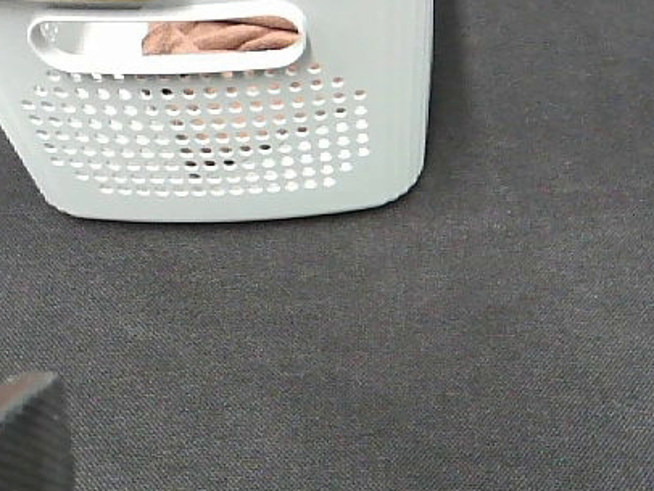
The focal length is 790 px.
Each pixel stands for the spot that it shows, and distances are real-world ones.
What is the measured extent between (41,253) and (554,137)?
293mm

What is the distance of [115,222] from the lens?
449 millimetres

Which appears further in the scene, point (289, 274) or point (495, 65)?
point (495, 65)

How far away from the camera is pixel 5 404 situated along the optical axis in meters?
0.105

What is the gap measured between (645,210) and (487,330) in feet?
0.381

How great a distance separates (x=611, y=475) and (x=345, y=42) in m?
0.215

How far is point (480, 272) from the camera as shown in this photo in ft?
1.317

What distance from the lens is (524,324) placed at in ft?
1.250

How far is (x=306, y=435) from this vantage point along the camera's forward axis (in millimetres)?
359

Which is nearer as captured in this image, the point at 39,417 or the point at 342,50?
the point at 39,417

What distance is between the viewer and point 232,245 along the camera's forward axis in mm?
431

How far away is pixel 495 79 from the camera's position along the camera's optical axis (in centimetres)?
49.1

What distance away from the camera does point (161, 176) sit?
405 millimetres

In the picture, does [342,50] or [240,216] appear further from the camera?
[240,216]

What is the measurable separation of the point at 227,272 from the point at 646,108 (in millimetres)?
265

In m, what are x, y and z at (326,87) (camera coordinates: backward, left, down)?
(-0.355, 0.000, -0.071)

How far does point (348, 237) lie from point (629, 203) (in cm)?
15.3

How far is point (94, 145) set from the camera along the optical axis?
0.391 m

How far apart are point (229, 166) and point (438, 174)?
4.79 inches

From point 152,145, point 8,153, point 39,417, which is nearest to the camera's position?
point 39,417

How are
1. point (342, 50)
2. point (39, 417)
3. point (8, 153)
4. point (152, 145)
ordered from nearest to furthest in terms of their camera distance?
point (39, 417)
point (342, 50)
point (152, 145)
point (8, 153)

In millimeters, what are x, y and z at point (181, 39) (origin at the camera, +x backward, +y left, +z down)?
(-398, 72, -102)

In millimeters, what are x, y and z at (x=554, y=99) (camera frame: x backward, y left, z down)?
(-474, -139, -90)
